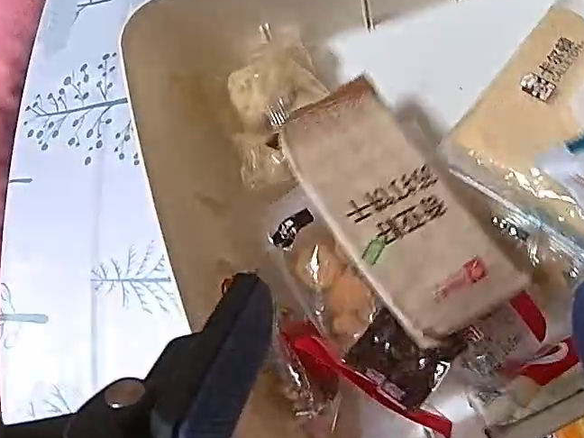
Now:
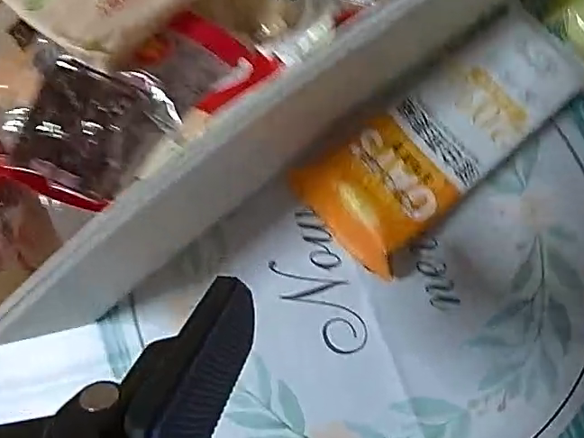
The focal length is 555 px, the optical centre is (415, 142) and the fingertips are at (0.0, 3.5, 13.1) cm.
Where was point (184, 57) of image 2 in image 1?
[499, 322]
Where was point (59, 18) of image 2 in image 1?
[394, 286]
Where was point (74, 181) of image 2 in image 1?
[399, 393]
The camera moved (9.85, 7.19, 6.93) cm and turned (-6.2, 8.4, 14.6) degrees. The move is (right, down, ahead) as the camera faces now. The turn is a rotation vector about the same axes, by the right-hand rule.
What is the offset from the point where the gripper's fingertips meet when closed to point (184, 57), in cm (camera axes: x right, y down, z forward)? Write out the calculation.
Match in image 1: (499, 322)
Lens distortion: too large to triangulate
Depth ≈ 17.9 cm
Right of the camera ≈ -8.0 cm
Down from the camera ≈ -2.9 cm
Offset = (right, down, depth) − fingertips = (-8.0, -2.9, 17.9) − (0.0, 3.5, 13.1) = (-8.0, -6.4, 4.8) cm
If I closed now, would that point be between the fingertips? no
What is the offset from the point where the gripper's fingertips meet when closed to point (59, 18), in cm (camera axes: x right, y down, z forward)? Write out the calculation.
Match in image 1: (394, 286)
Lens distortion: too large to triangulate
Depth ≈ 16.1 cm
Right of the camera ≈ -12.4 cm
Down from the camera ≈ -4.3 cm
Offset = (right, down, depth) − fingertips = (-12.4, -4.3, 16.1) − (0.0, 3.5, 13.1) = (-12.4, -7.8, 3.0) cm
If I closed now, would that point be between the fingertips? no
